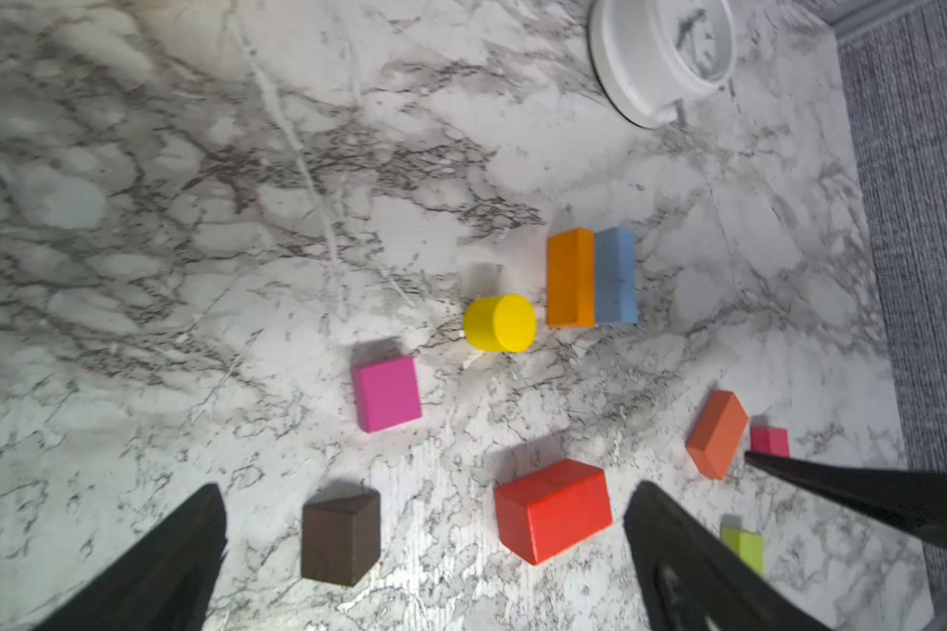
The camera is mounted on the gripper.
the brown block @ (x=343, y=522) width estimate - 36 millimeters
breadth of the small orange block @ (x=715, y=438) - 36 millimeters
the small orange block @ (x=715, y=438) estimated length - 64 millimeters
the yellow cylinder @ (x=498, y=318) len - 40 millimeters
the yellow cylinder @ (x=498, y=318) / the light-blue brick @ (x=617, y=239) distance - 113 millimeters
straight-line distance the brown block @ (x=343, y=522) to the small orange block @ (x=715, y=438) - 287 millimeters
